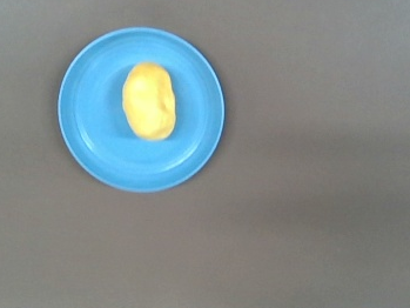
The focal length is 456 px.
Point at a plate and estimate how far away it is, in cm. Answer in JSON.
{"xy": [87, 139], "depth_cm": 56.5}
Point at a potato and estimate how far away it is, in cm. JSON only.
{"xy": [148, 100], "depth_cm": 50.4}
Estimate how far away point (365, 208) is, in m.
0.613
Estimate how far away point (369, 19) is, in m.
0.550
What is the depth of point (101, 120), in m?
0.562
